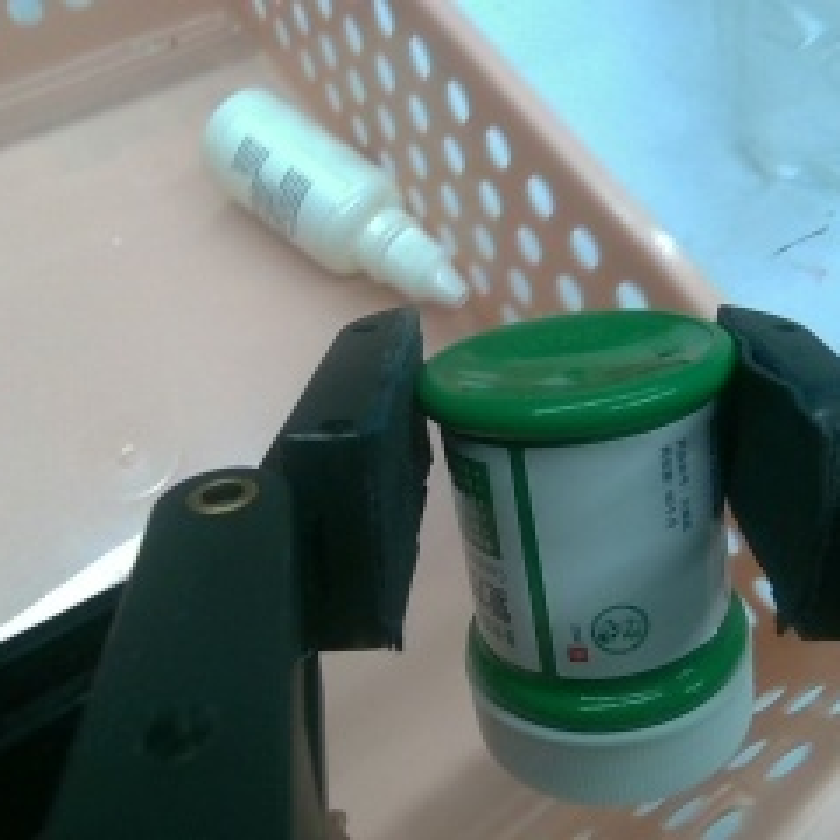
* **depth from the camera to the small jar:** 0.091 m
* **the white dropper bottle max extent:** 0.082 m
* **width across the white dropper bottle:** 0.029 m
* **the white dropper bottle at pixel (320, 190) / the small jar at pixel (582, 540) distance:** 0.141 m
